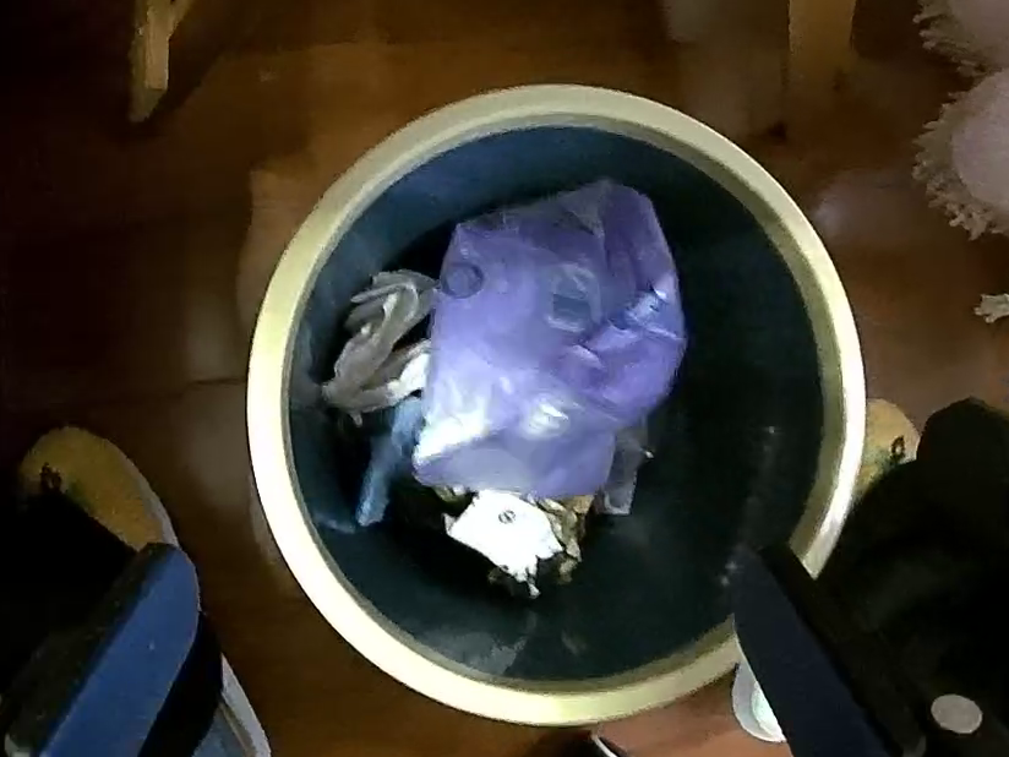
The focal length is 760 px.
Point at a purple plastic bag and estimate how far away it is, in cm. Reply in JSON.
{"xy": [558, 323], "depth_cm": 30.9}
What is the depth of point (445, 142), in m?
0.27
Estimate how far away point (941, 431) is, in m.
0.11
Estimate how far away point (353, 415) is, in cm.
37.4
